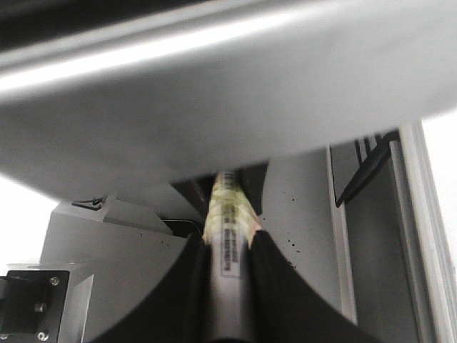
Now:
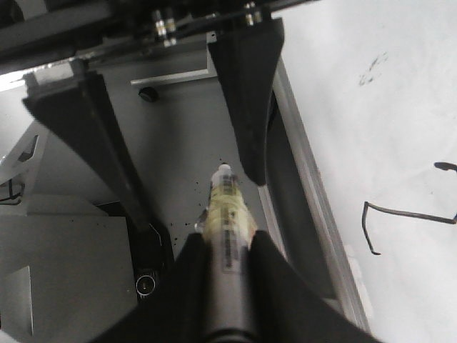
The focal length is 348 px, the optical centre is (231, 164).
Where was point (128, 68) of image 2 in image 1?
hidden
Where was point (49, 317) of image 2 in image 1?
[98, 331]
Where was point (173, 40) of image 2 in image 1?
moved
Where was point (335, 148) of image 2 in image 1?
out of view
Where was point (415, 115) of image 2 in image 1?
out of view
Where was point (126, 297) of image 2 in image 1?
hidden
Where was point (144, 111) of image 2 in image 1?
hidden
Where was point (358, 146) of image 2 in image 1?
out of view
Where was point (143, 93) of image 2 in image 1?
hidden
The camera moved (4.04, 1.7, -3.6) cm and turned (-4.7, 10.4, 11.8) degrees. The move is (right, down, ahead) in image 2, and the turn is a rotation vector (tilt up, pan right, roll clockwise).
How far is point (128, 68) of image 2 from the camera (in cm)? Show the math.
Match in image 1: hidden, so can't triangulate
Depth ≈ 139.5 cm
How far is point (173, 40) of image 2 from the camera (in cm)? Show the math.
Match in image 1: it moved, so can't triangulate
Depth ≈ 13.3 cm
